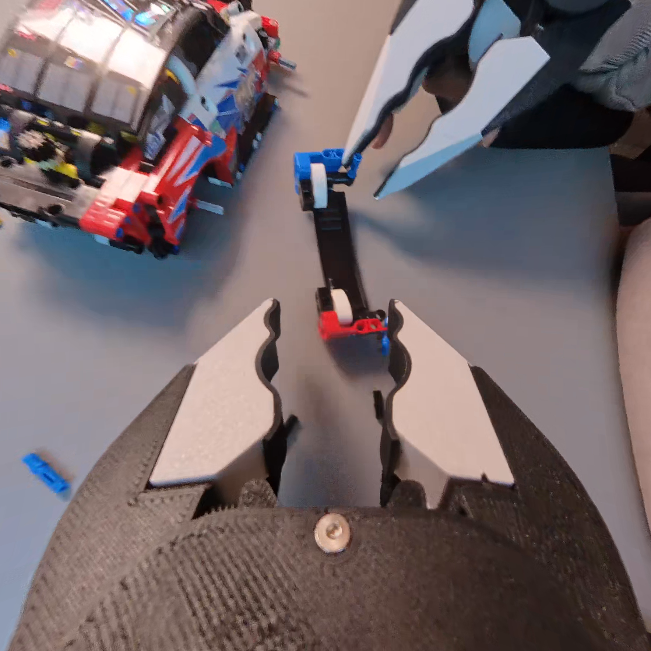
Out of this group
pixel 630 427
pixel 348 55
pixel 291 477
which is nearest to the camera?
pixel 291 477

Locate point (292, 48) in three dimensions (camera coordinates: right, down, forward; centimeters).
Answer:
(-2.8, -24.7, 26.9)

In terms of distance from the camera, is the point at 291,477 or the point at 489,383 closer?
the point at 489,383

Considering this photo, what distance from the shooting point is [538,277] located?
0.214 metres

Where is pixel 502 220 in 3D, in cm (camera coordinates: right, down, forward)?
(14.0, -8.2, 22.9)

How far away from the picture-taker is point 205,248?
0.642 ft

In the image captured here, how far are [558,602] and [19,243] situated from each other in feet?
0.896

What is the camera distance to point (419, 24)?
152 mm

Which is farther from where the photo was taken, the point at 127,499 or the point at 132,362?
the point at 132,362

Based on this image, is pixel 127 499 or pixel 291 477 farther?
pixel 291 477

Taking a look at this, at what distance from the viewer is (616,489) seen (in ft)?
0.555

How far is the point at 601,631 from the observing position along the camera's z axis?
0.041 metres

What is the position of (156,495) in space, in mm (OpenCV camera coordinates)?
(-33, 34, 60)

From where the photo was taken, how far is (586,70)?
0.219 meters

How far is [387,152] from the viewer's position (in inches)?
9.44

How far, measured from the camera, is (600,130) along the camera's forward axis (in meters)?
0.255

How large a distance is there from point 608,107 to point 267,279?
1.062ft

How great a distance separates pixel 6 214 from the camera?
0.190 metres

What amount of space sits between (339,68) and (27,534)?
1.240 ft

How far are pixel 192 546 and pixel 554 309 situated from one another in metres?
0.249

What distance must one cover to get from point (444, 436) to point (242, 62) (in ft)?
0.813

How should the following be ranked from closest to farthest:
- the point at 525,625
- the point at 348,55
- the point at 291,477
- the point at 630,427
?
1. the point at 525,625
2. the point at 291,477
3. the point at 630,427
4. the point at 348,55

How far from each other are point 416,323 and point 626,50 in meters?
0.265
